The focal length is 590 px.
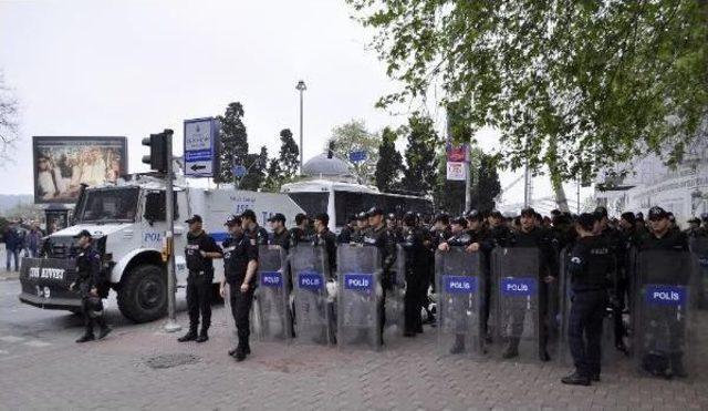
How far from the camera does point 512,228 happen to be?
9.48 meters

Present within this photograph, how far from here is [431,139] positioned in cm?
784

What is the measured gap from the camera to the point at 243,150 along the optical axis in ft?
169

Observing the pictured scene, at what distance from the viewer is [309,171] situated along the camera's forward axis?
44.2 meters

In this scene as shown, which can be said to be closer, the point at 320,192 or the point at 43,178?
the point at 320,192

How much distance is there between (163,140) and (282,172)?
39793 mm

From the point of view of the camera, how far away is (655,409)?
208 inches

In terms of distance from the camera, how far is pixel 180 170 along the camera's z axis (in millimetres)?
10453

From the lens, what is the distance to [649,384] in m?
6.00

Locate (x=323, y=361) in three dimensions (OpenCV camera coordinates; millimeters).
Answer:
(-373, 1913, 7266)

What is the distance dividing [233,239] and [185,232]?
3.64 m

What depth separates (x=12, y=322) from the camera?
1071cm

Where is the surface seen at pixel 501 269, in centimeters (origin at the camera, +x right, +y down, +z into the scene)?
(176, 76, 704)

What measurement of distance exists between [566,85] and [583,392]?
13.5ft

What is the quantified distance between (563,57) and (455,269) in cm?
313

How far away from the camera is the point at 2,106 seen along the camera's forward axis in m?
28.4

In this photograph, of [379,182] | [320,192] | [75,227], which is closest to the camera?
[75,227]

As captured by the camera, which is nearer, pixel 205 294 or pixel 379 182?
pixel 205 294

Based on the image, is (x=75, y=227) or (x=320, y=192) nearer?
(x=75, y=227)

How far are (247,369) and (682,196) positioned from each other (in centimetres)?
2065

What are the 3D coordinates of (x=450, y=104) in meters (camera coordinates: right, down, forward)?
(1.25, -1.30, 7.64)

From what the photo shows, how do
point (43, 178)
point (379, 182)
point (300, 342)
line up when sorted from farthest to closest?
point (379, 182) > point (43, 178) > point (300, 342)

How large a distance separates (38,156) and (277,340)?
2749 cm
